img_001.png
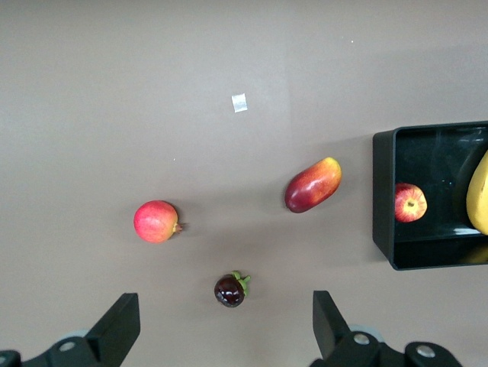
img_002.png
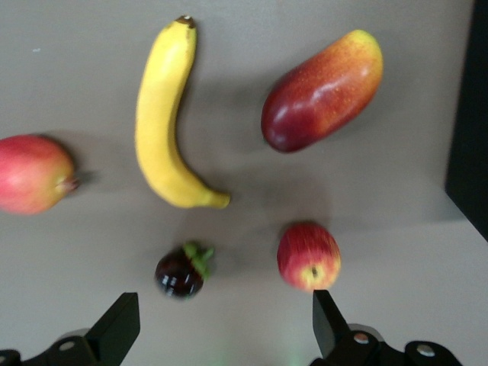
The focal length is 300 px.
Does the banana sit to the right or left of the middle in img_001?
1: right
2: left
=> 1
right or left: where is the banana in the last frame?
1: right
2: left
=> 2
